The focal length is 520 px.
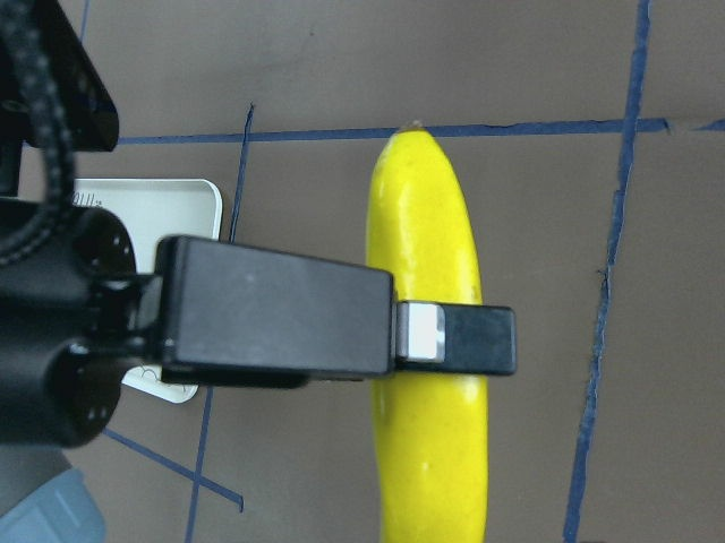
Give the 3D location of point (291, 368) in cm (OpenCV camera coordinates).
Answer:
(-1.5, 2.0, 10.8)

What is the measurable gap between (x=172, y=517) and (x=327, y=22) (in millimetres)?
590

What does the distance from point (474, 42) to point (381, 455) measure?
1.329 ft

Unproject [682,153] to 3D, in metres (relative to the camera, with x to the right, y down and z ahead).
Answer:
(0.222, -0.081, 0.365)

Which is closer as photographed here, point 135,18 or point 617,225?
point 617,225

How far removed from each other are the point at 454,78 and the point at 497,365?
0.379m

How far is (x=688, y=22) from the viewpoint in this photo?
369 millimetres

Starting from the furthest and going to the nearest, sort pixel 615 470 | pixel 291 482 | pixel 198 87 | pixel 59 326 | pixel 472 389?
1. pixel 198 87
2. pixel 291 482
3. pixel 615 470
4. pixel 472 389
5. pixel 59 326

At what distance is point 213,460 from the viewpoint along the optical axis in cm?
59.1

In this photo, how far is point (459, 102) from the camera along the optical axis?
0.460 meters

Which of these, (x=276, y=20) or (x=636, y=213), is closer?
(x=636, y=213)

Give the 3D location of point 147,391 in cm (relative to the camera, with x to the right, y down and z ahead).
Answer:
(-27.0, 15.3, 65.6)

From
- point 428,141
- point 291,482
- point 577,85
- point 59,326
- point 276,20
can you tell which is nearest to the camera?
point 59,326

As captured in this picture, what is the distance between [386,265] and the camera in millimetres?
161

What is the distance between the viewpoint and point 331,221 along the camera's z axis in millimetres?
528

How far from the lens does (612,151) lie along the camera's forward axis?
39.0cm

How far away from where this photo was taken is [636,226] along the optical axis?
37.7 centimetres

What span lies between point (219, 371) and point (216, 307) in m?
0.015

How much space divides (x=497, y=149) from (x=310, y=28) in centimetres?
26.2

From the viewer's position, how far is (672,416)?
14.01 inches

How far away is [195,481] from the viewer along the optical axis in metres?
0.604

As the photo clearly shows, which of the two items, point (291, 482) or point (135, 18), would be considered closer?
point (291, 482)

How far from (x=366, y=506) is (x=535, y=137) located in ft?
1.169
